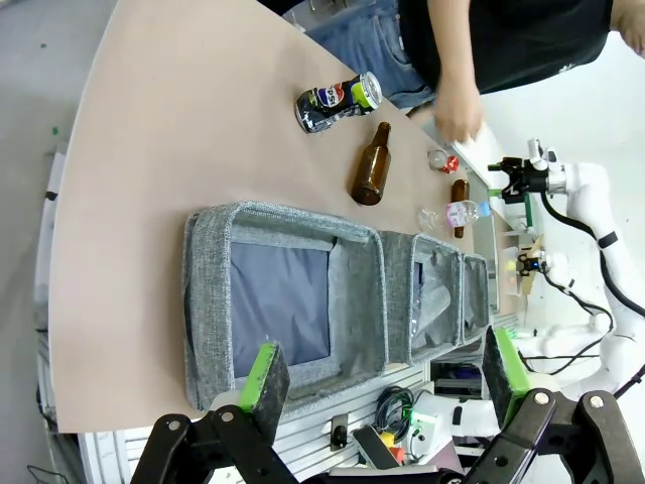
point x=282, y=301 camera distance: 47.5 centimetres
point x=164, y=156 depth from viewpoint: 37.1 centimetres
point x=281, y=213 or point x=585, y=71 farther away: Point x=585, y=71
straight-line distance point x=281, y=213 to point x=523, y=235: 217.6 centimetres
